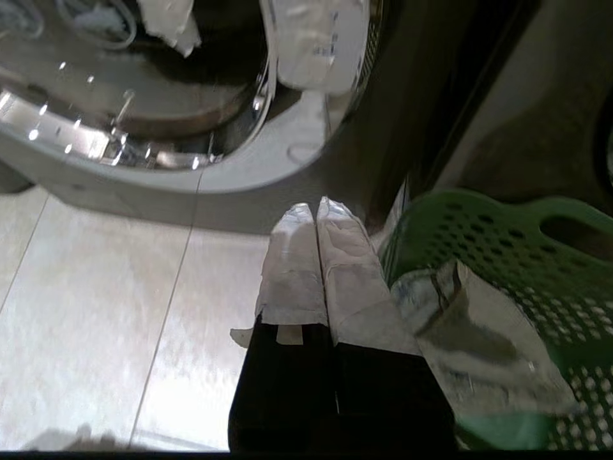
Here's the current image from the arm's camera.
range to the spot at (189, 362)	0.750 meters
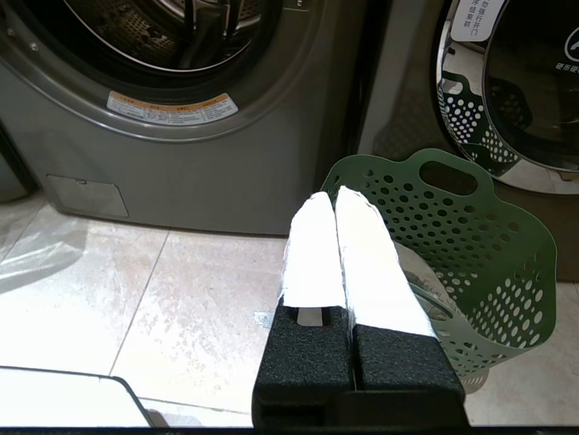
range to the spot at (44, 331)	0.807 meters
